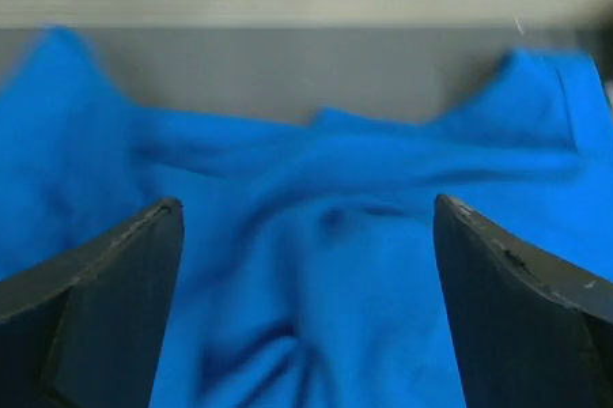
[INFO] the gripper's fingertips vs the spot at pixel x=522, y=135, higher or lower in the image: lower
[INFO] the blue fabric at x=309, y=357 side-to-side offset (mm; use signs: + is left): -2
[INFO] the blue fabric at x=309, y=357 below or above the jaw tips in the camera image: below
